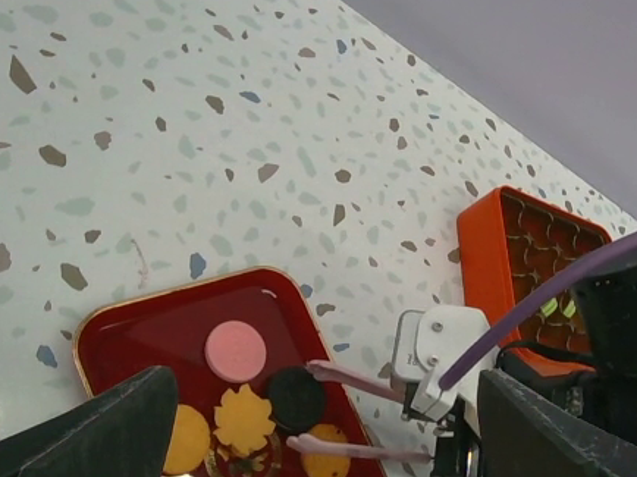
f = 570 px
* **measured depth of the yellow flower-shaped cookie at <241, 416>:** 37.8 cm
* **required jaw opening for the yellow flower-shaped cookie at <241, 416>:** 4.0 cm
